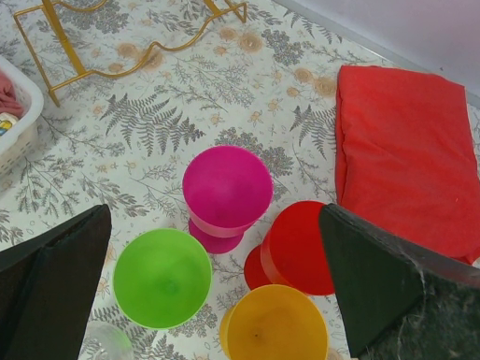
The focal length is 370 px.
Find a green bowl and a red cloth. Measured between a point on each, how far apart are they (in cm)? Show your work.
Green bowl: pixel (162, 270), depth ≈ 34.4 cm
Red cloth: pixel (405, 156), depth ≈ 51.3 cm
Difference across the image ≈ 33.6 cm
Depth difference = 51.3 - 34.4 = 16.9 cm
Total distance = √(difference across the image² + depth difference²) = √(33.6² + 16.9²) = 37.6 cm
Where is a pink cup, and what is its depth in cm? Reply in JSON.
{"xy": [227, 181], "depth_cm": 40.4}
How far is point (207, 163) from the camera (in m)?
0.368
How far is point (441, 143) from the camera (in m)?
0.529
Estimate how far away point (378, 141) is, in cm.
52.2
